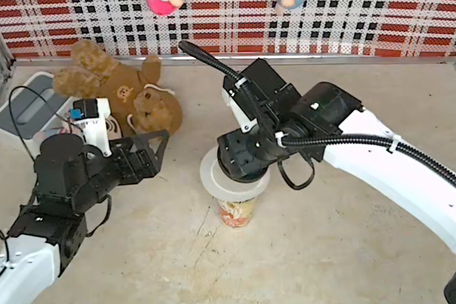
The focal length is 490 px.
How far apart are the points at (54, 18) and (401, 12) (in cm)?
84.7
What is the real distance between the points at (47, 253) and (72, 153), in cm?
12.8
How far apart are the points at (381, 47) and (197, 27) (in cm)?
48.3
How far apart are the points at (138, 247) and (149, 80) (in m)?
0.359
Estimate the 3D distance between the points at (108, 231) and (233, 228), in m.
0.243
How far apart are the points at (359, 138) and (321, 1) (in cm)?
71.5
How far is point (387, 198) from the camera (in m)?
0.532
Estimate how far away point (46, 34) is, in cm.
123.2
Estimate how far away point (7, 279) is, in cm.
52.3
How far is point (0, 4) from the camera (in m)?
1.141
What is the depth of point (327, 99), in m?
0.563
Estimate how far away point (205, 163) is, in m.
0.844
